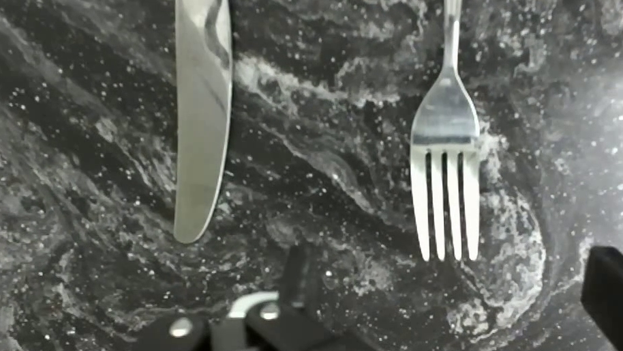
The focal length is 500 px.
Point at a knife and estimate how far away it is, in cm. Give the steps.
Pixel: (203, 29)
Endpoints: (177, 105), (230, 105)
Span in the image = 230 - 177 = 53 px
Physical span ≈ 2.0 cm
Distance from the camera = focal length · physical span / span in the image = 500 · 2.0 / 53 = 18.9 cm
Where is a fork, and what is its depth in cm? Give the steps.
Pixel: (446, 132)
Endpoints: (416, 114), (476, 114)
Span in the image = 476 - 416 = 60 px
Physical span ≈ 2.3 cm
Distance from the camera = focal length · physical span / span in the image = 500 · 2.3 / 60 = 19.2 cm
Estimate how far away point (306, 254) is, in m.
0.145
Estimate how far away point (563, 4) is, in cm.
18.6
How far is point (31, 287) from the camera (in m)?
0.213
